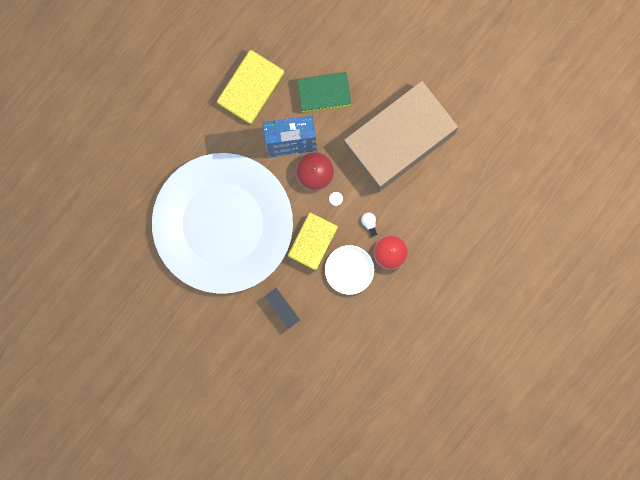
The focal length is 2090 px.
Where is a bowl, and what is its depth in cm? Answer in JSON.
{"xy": [349, 269], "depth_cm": 371.0}
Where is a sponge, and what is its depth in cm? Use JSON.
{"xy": [324, 92], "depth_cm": 370.3}
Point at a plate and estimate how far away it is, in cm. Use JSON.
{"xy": [222, 223], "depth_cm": 371.9}
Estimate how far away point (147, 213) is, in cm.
372.6
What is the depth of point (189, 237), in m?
3.72
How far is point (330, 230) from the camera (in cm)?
368.6
